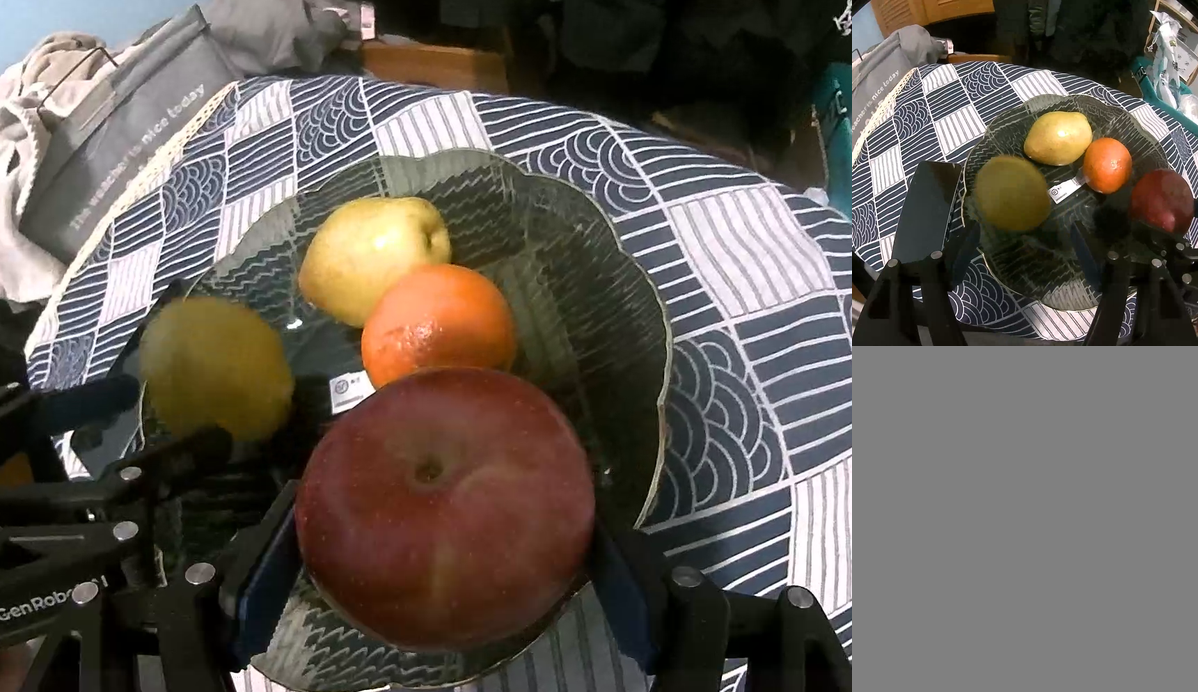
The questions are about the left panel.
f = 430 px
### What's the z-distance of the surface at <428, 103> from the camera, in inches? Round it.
10 inches

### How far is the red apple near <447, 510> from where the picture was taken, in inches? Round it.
3 inches

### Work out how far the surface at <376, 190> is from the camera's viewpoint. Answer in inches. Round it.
9 inches

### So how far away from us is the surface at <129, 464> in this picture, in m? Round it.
0.10 meters

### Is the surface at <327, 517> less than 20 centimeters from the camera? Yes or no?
yes

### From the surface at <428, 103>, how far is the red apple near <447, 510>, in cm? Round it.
28 centimeters

